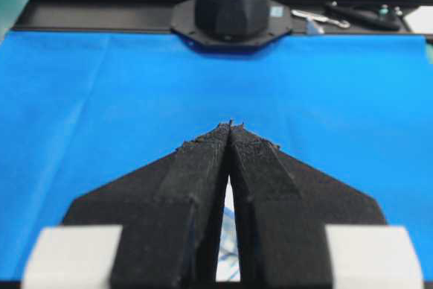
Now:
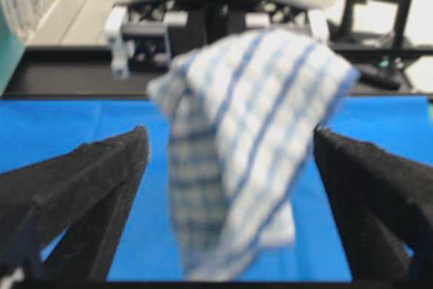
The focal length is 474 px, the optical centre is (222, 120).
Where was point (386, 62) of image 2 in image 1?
[386, 10]
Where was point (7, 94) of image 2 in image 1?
[17, 26]
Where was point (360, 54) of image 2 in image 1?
[361, 1]
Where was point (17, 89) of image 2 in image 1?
[27, 22]
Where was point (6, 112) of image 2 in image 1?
[17, 41]
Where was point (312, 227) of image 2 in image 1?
[310, 139]
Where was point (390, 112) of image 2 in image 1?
[388, 49]
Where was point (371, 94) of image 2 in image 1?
[370, 34]
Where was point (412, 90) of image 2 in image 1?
[411, 32]
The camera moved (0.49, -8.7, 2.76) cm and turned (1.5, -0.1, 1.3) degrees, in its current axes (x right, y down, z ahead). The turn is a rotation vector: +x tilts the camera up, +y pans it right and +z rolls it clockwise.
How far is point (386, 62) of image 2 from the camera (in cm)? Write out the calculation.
Match in image 1: (386, 10)
Lens distortion: small
Without the rotation = (386, 10) rotated by (-1.5, 0.1, -1.3) degrees = (384, 19)
Disparity in y = 19 - 62 = -43 px
Pixels from centre = 19 - 120 = -101 px
Depth = (focal length * move down - pixels from centre * move ahead) / disparity = (474 * (-8.7) - (-101) * 2.76) / (-43) = (-4123.8 - (-278.76)) / (-43) = -3845.04 / (-43) = 89.4 cm
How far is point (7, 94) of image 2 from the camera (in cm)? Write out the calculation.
Match in image 1: (17, 26)
Lens distortion: small
Without the rotation = (17, 26) rotated by (-1.5, 0.1, -1.3) degrees = (17, 44)
Disparity in y = 44 - 94 = -50 px
Pixels from centre = 44 - 120 = -76 px
Depth = (focal length * move down - pixels from centre * move ahead) / disparity = (474 * (-8.7) - (-76) * 2.76) / (-50) = (-4123.8 - (-209.76)) / (-50) = -3914.04 / (-50) = 78.3 cm
